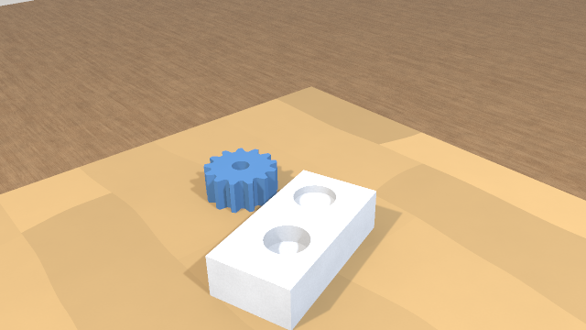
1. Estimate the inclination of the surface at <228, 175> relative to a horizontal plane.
approximately 1 deg
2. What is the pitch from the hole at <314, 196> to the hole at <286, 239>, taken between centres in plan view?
approximately 1.4 inches
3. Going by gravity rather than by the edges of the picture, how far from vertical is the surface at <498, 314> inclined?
approximately 90 deg
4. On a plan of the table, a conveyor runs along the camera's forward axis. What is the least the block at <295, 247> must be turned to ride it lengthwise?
approximately 32 deg
